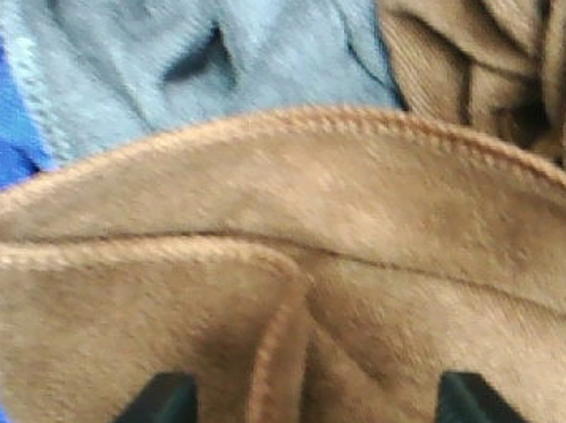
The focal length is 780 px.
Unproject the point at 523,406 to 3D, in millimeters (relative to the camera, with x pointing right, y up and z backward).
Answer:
(54, -43, -171)

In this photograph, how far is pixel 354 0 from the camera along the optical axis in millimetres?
201

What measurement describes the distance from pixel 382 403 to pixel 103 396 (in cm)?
5.9

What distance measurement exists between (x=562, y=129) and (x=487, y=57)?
0.101 feet

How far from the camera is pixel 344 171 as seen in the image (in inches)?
6.58

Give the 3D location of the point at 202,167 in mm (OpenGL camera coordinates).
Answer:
(-17, 9, -167)

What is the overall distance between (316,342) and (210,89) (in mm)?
66

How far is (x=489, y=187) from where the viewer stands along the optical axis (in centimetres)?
15.4

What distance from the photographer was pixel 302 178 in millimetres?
167

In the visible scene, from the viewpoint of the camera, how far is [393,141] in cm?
16.1

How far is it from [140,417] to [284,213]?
0.241 feet

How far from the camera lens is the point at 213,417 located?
157 mm

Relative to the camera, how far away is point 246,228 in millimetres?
164

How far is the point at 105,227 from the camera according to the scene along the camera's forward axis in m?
0.159

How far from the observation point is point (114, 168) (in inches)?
6.58

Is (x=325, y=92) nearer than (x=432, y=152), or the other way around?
(x=432, y=152)

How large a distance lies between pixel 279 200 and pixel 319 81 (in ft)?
0.140

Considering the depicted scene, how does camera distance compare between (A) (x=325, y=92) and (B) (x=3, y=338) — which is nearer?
(B) (x=3, y=338)

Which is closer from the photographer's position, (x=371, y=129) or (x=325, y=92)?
(x=371, y=129)

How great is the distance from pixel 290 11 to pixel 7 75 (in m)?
0.071

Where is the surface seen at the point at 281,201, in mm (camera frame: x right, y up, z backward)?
(0, 2, -166)
